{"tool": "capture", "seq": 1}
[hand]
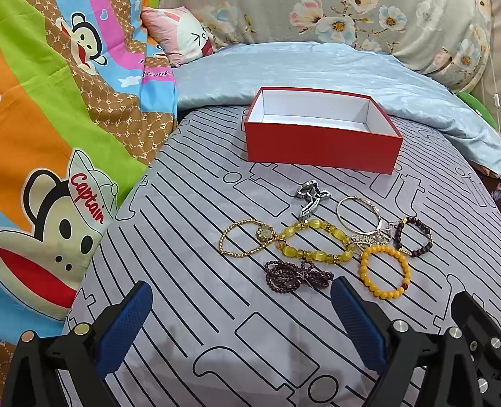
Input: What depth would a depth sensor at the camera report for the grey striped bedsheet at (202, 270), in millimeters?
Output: From the lens, the grey striped bedsheet at (202, 270) is about 218 millimetres away.
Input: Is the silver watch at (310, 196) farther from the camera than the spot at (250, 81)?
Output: no
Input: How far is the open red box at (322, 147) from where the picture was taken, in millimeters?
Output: The camera is separated from the open red box at (322, 147) by 295 millimetres.
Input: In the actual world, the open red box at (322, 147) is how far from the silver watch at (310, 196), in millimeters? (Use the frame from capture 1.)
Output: The actual distance between the open red box at (322, 147) and the silver watch at (310, 196) is close to 79 millimetres.
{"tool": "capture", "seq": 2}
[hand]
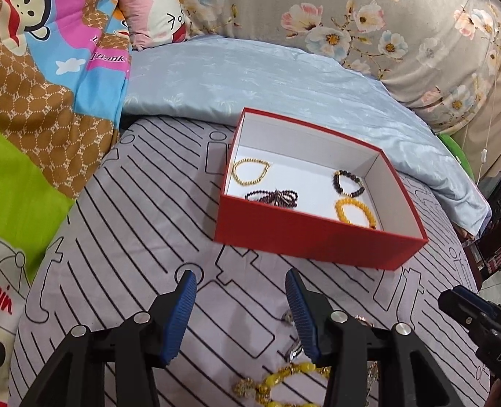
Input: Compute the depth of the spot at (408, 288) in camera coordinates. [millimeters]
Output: Relative to the camera, the spot at (408, 288) sits at a depth of 221 millimetres.
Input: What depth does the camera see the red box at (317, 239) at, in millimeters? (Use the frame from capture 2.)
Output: In camera coordinates, the red box at (317, 239) has a depth of 196 millimetres.
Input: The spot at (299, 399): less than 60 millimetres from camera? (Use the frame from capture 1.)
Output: no
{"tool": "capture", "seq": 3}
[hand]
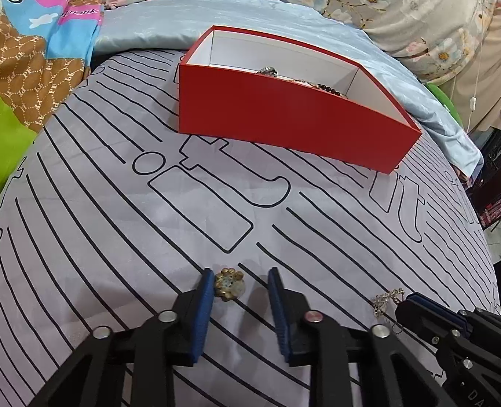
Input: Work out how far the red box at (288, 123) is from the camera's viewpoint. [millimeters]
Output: The range from the camera to the red box at (288, 123) is 177 millimetres.
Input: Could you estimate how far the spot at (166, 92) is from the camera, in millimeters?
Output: By my estimate, the spot at (166, 92) is 218 millimetres from the camera.
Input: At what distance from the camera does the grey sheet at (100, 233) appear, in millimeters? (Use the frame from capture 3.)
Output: Seen from the camera, the grey sheet at (100, 233) lies at a depth of 120 millimetres.
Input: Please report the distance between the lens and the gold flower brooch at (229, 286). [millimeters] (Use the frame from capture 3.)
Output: Measured from the camera, the gold flower brooch at (229, 286) is 120 millimetres away.
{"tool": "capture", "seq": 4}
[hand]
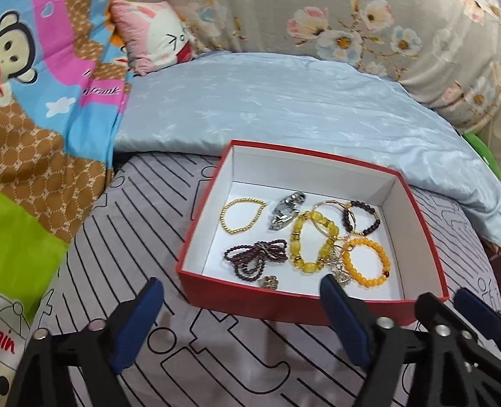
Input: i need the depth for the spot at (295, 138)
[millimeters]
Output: The image puts the spot at (295, 138) at a depth of 338 millimetres.
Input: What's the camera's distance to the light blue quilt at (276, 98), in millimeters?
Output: The z-distance from the camera to the light blue quilt at (276, 98) is 469 millimetres.
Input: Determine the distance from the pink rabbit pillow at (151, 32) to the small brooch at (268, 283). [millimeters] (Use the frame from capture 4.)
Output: distance from the pink rabbit pillow at (151, 32) to the small brooch at (268, 283) is roughly 852 millimetres
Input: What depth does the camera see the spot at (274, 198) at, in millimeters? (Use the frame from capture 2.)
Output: Along the camera's viewing axis, the spot at (274, 198) is 259 millimetres out.
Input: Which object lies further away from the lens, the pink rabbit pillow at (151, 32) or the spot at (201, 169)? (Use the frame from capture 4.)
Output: Of the two, the pink rabbit pillow at (151, 32) and the spot at (201, 169), the farther is the pink rabbit pillow at (151, 32).
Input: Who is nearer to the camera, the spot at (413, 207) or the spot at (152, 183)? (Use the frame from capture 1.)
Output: Of the spot at (413, 207) and the spot at (152, 183), nearest the camera position is the spot at (413, 207).
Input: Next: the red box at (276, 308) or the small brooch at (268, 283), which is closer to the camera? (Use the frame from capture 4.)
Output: Looking at the red box at (276, 308) and the small brooch at (268, 283), what sits nearer the lens is the red box.
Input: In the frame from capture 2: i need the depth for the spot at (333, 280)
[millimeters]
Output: The spot at (333, 280) sits 211 millimetres from the camera.
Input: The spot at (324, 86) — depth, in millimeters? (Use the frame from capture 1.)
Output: In camera coordinates, the spot at (324, 86) has a depth of 497 millimetres.
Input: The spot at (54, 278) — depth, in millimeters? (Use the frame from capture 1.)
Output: The distance between the lens and the spot at (54, 278) is 179 millimetres.
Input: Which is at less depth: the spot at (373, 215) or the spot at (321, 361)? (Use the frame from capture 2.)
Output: Between the spot at (373, 215) and the spot at (321, 361), the one closer to the camera is the spot at (321, 361).
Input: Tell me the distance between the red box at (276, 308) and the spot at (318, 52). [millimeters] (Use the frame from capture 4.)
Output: A straight line from the red box at (276, 308) to the spot at (318, 52) would be 1083 millimetres long.
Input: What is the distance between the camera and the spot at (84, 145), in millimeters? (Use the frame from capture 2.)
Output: By my estimate, the spot at (84, 145) is 276 millimetres from the camera.
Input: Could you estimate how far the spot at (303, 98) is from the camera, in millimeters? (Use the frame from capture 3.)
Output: The spot at (303, 98) appears at a camera distance of 155 millimetres.
